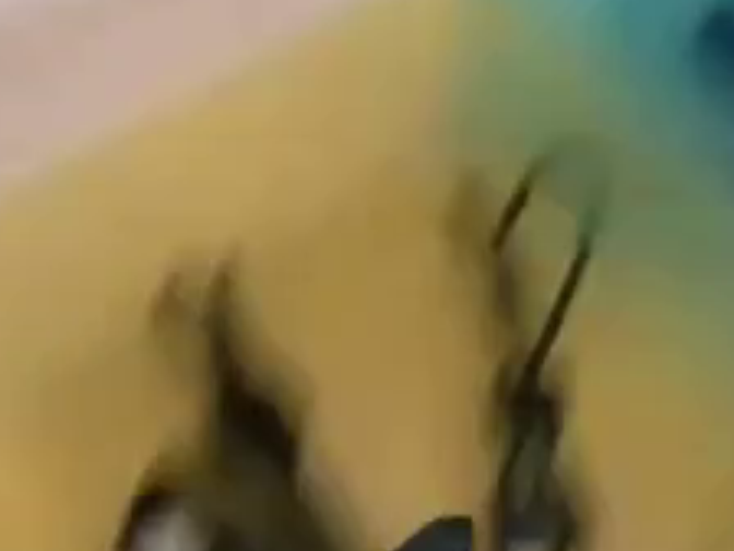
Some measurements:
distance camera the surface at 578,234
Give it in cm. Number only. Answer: 27.0
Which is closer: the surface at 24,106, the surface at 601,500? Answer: surface at 601,500
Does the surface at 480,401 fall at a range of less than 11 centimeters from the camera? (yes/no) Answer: No.
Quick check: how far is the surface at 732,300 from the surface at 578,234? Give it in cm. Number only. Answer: 4.3
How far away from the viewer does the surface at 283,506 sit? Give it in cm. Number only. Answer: 23.9
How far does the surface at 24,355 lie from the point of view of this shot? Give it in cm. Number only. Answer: 26.0
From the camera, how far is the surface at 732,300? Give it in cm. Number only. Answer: 24.9
